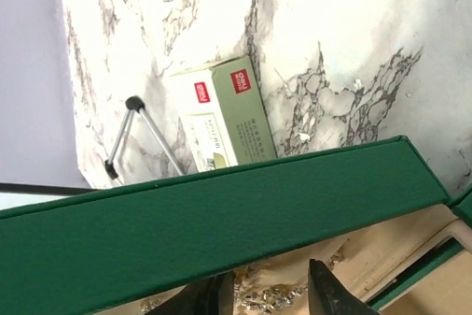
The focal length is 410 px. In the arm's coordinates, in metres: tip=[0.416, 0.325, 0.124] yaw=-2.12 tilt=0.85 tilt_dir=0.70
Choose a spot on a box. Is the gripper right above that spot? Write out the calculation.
Box: at (216, 87)
Going straight down, the gripper lands at: (270, 269)
Gap right in the picture ≈ -0.122 m
Gap up in the picture ≈ 0.024 m
Picture right, in the arm's axes = (cos(yaw), sin(yaw)) = (cos(-2.12), sin(-2.12)) = (-0.522, -0.853)
Picture up, in the arm's axes = (-sin(yaw), cos(yaw)) = (0.853, -0.522)
Move = gap right × picture right + gap up × picture up = -0.122 × (-0.522, -0.853) + 0.024 × (0.853, -0.522) = (0.084, 0.092) m
Goal = tip + move = (0.416, 0.325) + (0.084, 0.092) = (0.500, 0.417) m
Distance to move = √(0.084² + 0.092²) = 0.125 m
Lined up (within 0.02 m)? 0.125 ≥ 0.02, so no
